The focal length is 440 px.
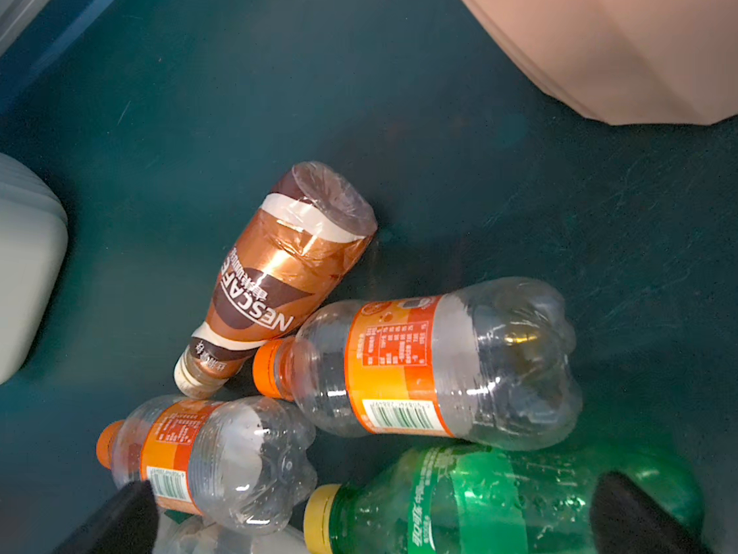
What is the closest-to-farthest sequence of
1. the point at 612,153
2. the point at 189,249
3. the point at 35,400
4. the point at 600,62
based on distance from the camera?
1. the point at 600,62
2. the point at 612,153
3. the point at 189,249
4. the point at 35,400

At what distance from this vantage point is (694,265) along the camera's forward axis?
18.7 cm

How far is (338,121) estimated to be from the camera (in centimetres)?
28.5

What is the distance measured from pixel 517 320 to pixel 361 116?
16.7cm

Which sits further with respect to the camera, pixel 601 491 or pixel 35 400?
pixel 35 400

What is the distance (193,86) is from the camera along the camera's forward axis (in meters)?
0.365

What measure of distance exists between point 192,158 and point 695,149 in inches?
13.03

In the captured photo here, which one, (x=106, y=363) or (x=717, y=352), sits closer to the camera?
(x=717, y=352)

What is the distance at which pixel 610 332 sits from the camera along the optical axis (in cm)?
19.9

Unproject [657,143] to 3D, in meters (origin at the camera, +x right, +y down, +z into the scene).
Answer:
(0.128, -0.056, 0.198)

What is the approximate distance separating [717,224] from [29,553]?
555 mm

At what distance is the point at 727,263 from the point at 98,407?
0.434m

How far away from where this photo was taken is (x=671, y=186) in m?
0.194

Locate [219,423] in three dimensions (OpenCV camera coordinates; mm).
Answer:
(-78, 71, 233)

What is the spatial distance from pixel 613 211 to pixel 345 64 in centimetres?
18.5

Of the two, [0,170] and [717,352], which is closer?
[717,352]

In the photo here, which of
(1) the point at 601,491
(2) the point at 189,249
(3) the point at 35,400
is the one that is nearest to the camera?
(1) the point at 601,491

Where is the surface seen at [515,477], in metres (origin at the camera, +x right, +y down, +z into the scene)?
(0.054, 0.069, 0.168)

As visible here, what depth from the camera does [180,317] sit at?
337 mm

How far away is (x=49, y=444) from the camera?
1.328 feet

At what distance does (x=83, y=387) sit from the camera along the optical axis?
1.274ft

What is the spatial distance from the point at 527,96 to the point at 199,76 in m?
0.274

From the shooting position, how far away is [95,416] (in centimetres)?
37.5
